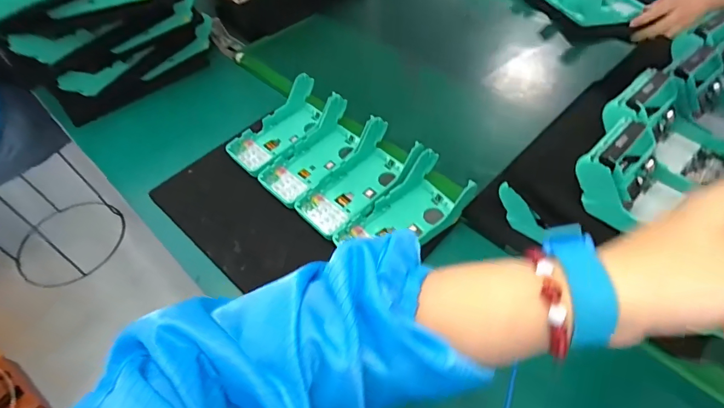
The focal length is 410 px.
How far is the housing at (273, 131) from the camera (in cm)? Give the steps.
Opposite edges: (231, 157), (313, 79)
Actual size ≈ 17.1 cm
Size in the image = sqrt((313 - 231)^2 + (157 - 79)^2) = 113 px
Depth = focal length * actual size / size in the image = 410 * 17.1 / 113 = 62.0 cm
